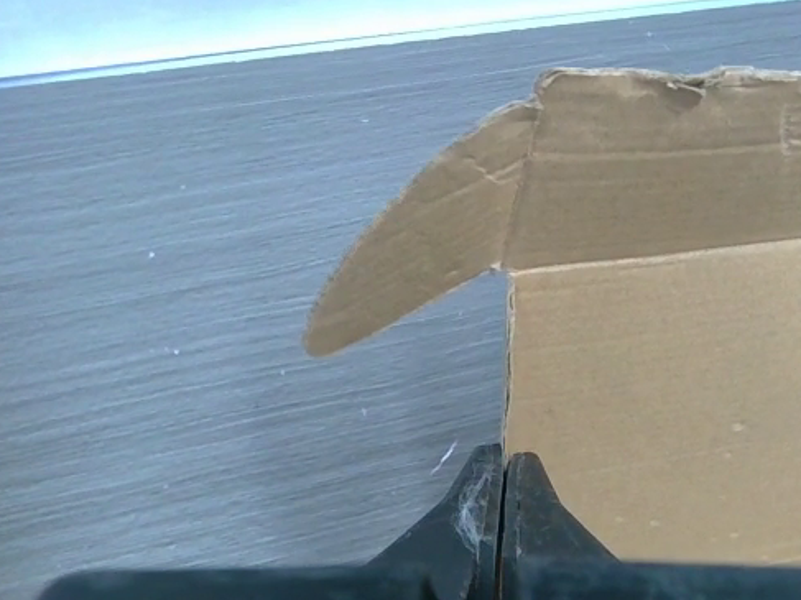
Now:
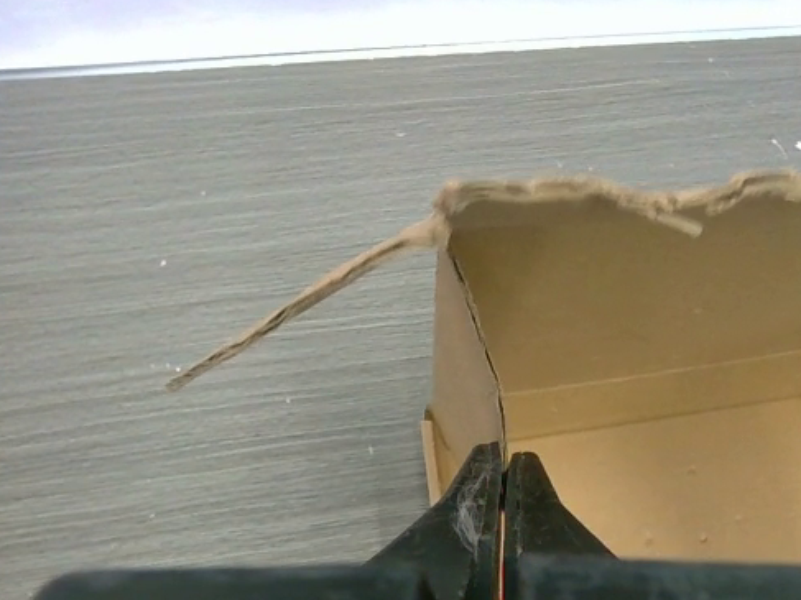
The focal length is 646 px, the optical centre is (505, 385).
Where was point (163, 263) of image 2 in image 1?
[152, 255]
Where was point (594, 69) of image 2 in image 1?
[542, 49]
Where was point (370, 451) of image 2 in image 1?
[363, 412]
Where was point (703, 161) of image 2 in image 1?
hidden
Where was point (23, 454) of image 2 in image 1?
[38, 440]
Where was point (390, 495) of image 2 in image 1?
[385, 451]
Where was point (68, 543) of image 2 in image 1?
[89, 517]
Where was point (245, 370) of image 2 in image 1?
[240, 348]
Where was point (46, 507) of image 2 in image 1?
[65, 486]
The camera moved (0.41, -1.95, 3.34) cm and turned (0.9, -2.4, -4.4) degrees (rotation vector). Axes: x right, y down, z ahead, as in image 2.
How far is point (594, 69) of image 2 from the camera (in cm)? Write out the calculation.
In image 1: (542, 49)
Lens distortion: small
With the camera's turn undone = (542, 49) rotated by (-0.9, 2.4, 4.4) degrees = (594, 65)
Disparity in y = 65 − 69 = -4 px, too small to triangulate
Depth by eye ≈ 46.9 cm
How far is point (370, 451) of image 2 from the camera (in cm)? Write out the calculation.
In image 1: (363, 412)
Lens distortion: small
With the camera's turn undone = (363, 412) rotated by (-0.9, 2.4, 4.4) degrees = (389, 412)
Disparity in y = 412 − 451 = -39 px
Pixels from centre = 412 − 385 = 27 px
Depth = (focal length × move down − pixels from centre × move ahead) ÷ disparity = (646 × (-1.95) − 27 × 3.34) ÷ (-39) = (-1259.7 − 90.18) ÷ (-39) = -1349.88 ÷ (-39) = 34.6 cm
